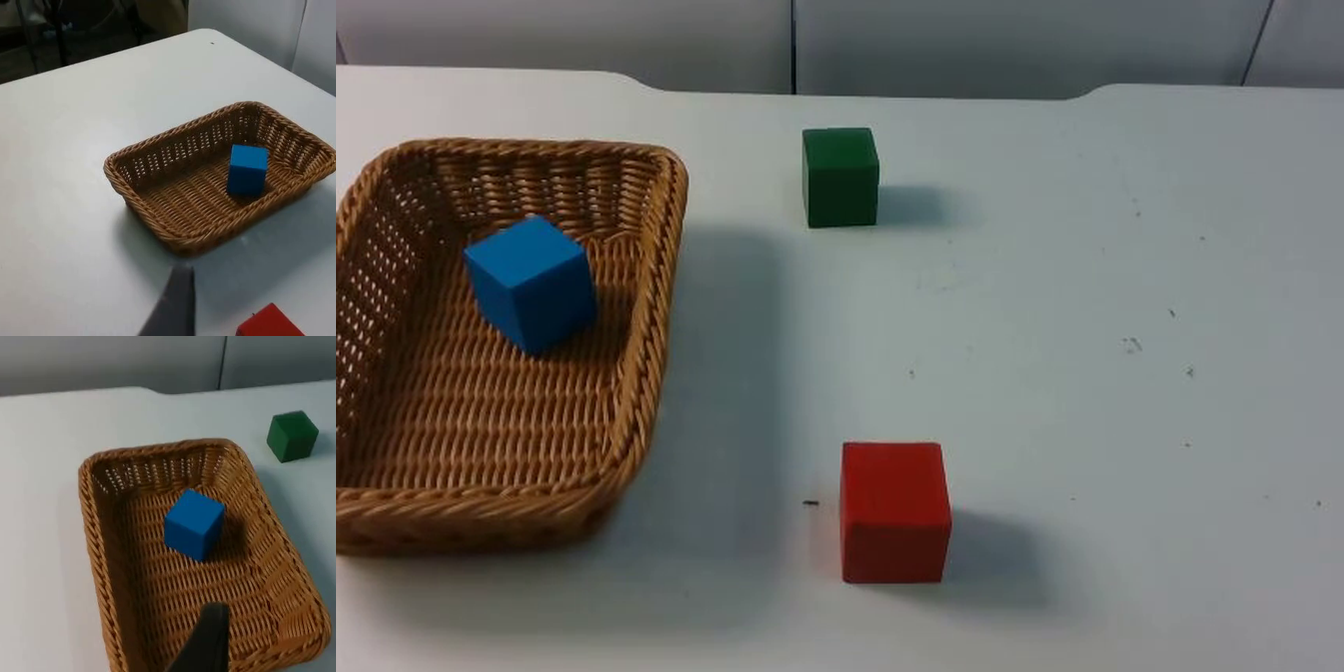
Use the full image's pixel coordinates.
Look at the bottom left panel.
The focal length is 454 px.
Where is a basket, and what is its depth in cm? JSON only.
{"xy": [284, 560], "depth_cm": 47.1}
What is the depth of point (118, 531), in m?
0.530
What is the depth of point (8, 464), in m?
0.595
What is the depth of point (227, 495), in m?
0.581
